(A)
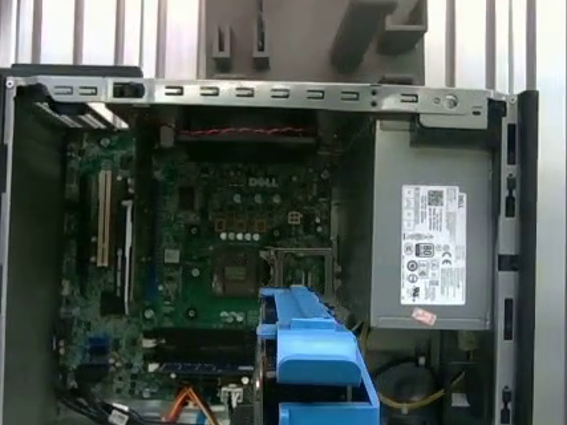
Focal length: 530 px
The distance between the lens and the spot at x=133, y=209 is 0.408 meters.
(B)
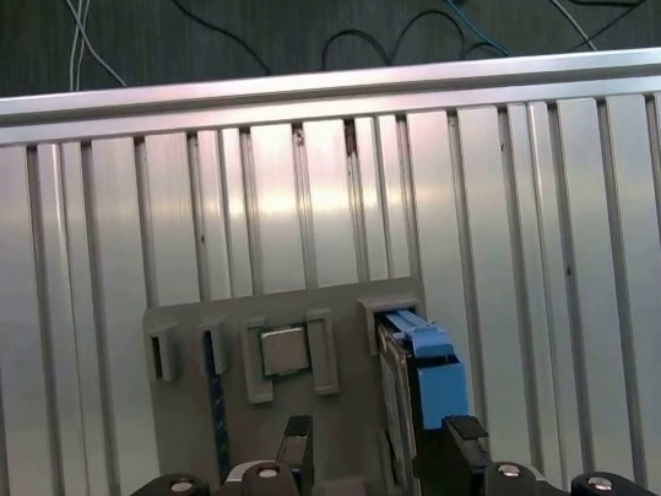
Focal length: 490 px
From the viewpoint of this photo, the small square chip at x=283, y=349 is 0.349 meters away.
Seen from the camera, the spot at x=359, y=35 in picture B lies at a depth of 1.225 meters.
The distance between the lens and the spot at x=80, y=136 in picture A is 0.479 meters.
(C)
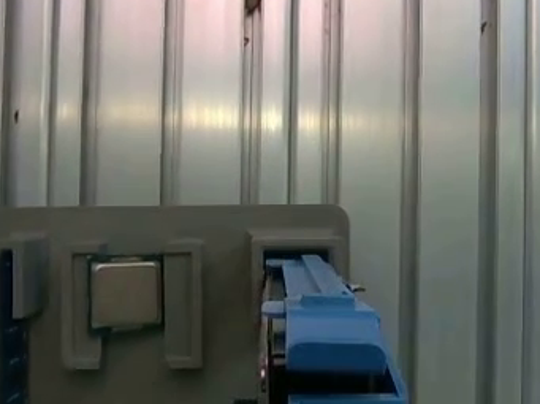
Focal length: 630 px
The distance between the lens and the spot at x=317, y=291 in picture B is 0.361 meters.
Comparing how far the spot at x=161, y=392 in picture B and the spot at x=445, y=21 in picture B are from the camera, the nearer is the spot at x=161, y=392 in picture B.
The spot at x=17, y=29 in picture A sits 0.502 meters from the camera.
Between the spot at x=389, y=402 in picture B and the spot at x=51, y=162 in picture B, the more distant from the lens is the spot at x=51, y=162 in picture B.
